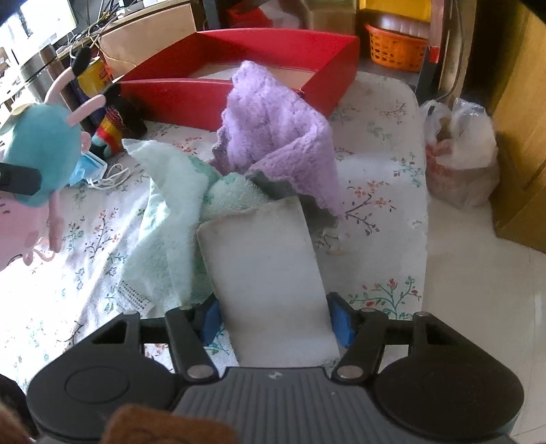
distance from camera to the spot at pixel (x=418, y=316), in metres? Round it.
0.08m
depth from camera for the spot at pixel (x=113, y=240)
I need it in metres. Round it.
0.21m
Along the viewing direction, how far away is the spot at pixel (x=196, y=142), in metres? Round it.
0.26m
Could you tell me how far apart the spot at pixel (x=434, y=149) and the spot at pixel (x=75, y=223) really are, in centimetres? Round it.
63cm
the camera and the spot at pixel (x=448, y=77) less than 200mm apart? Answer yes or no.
no
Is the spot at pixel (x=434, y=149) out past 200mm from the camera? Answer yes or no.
yes
